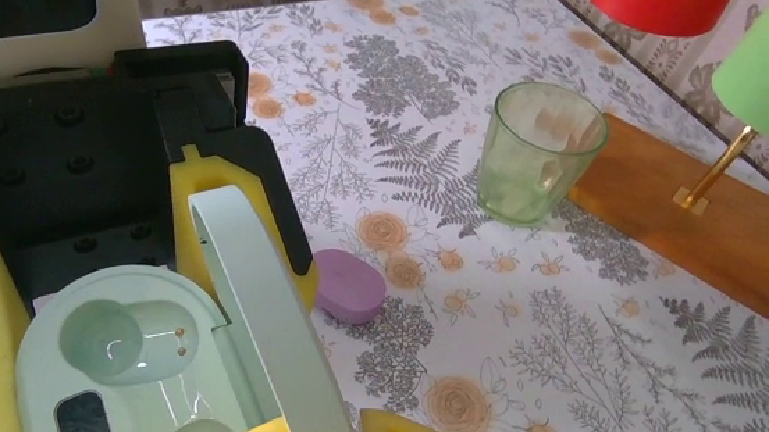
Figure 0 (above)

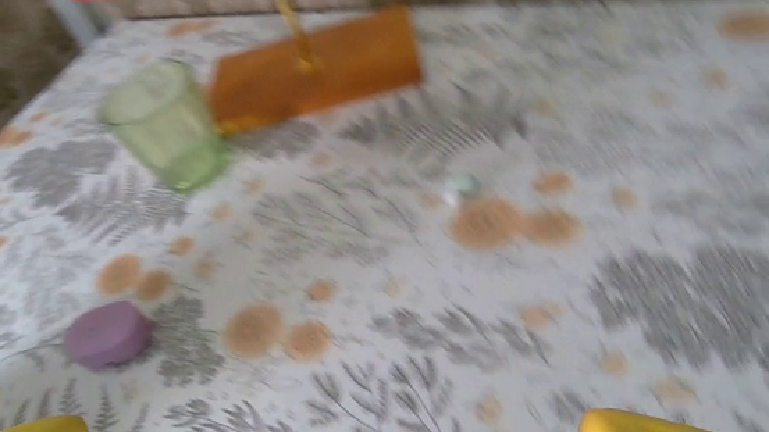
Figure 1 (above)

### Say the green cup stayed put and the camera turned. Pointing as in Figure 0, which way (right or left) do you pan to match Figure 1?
right

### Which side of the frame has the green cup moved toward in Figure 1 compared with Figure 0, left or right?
left

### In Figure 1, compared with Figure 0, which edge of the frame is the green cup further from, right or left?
right

